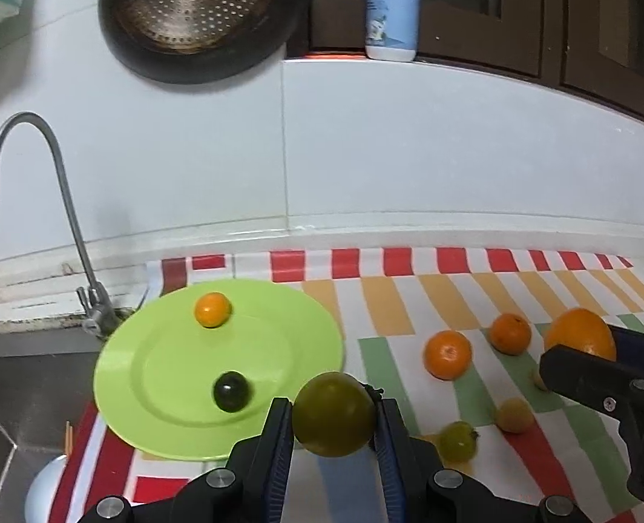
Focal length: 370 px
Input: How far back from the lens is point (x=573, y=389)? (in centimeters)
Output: about 10.9cm
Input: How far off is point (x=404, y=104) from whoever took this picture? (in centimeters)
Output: about 39.1cm
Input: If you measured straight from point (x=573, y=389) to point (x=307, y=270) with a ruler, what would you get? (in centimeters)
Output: about 34.9cm
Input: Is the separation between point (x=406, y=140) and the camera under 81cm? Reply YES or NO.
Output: YES
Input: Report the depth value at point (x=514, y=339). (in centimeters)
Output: about 29.8cm
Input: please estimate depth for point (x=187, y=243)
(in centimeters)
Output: about 43.0cm
